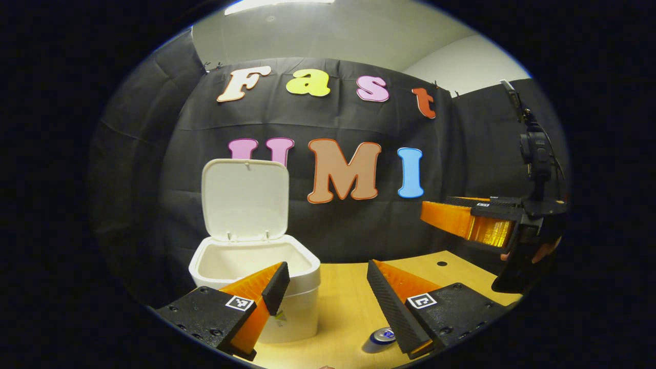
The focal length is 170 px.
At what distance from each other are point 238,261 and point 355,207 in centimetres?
52.6

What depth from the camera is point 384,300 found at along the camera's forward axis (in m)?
0.082

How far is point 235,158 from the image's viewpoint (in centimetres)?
63.1

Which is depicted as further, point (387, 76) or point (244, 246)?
point (387, 76)

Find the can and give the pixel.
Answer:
(383, 335)

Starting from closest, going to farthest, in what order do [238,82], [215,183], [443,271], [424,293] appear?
[424,293] → [215,183] → [443,271] → [238,82]

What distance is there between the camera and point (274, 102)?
0.650m

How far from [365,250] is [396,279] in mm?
682

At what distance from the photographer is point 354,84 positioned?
70.1 centimetres

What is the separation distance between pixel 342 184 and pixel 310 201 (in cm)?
15.8

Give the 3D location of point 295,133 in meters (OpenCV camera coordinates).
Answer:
(-0.140, -0.259, 0.661)

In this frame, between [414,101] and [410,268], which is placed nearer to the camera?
[410,268]

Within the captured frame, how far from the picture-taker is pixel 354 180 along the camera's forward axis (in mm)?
697

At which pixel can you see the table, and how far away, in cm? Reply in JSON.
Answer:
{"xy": [339, 302], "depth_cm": 36.2}

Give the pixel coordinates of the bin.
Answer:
[299, 313]

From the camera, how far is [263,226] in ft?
1.086

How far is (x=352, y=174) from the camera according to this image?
68.7cm

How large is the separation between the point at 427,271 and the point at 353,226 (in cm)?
40.6

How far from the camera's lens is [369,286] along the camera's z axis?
437mm

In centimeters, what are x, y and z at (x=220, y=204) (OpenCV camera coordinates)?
(-21.9, 4.2, 27.7)
